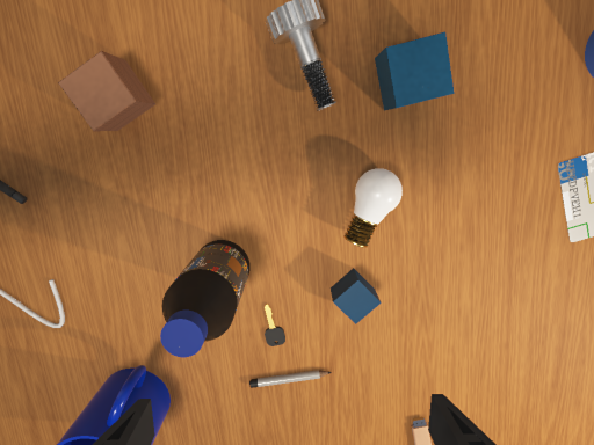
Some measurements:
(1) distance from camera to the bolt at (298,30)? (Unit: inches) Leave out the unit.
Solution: 12.4
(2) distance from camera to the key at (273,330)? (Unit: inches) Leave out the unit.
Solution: 16.4
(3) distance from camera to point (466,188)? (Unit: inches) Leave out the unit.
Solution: 14.9
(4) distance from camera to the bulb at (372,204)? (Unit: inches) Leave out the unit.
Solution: 13.5
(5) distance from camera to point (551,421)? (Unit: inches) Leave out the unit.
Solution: 17.5
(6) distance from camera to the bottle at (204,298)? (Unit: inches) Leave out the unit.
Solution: 11.3
